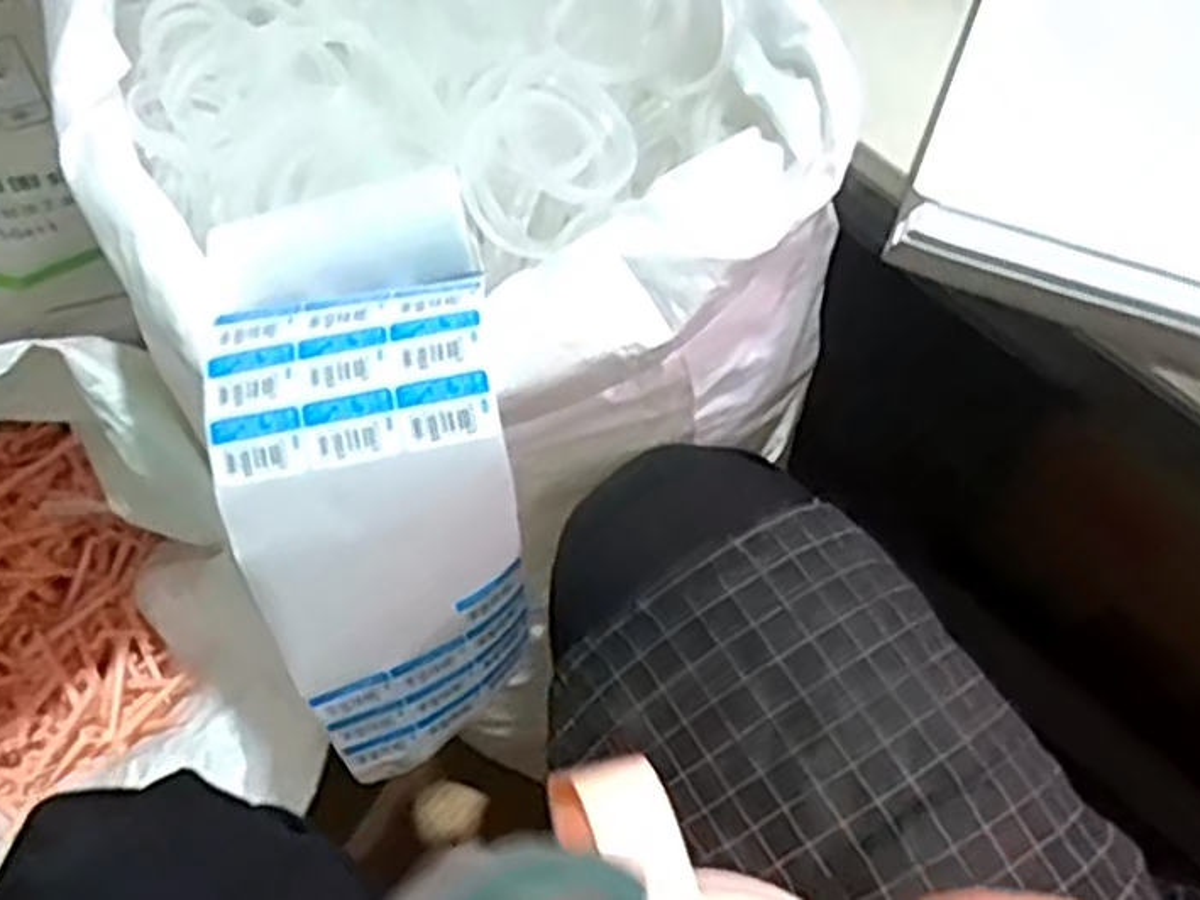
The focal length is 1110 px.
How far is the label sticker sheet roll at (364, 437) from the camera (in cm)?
49.0
